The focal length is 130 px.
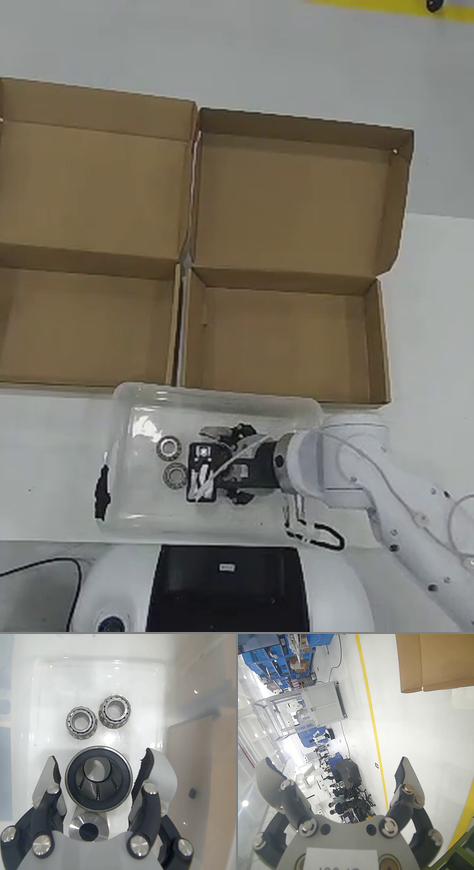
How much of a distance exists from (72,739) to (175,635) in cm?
15.6

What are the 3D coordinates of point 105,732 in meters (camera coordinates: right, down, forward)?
(-0.017, -0.024, 0.166)

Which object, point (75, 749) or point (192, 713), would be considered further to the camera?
point (75, 749)

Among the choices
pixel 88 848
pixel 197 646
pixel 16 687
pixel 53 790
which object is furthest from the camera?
pixel 16 687

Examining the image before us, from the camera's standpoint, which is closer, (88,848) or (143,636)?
(88,848)

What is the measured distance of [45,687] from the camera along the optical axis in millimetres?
153

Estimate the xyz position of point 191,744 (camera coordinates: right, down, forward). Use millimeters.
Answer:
(68, -7, 132)

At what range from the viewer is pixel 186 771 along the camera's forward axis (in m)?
0.14

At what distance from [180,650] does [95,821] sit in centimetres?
19.9

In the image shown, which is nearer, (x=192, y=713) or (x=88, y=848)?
(x=88, y=848)

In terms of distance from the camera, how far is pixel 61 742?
0.515 feet

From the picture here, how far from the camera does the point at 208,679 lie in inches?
4.56

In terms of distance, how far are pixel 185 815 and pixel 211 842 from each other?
0.03m

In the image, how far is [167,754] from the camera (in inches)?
6.72

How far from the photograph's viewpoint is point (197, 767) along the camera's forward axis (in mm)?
122

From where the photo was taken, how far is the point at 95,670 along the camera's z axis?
0.534 feet

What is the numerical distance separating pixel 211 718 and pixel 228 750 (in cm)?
2.9

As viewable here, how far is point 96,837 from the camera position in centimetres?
11.4

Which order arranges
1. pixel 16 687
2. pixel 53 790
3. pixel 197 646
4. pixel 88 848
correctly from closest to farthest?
pixel 88 848
pixel 53 790
pixel 197 646
pixel 16 687

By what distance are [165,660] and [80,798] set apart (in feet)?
0.61

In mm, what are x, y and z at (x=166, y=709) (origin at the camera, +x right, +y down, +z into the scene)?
(59, -53, 174)

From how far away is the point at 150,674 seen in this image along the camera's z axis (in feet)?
0.57

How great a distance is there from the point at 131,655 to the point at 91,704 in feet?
0.26
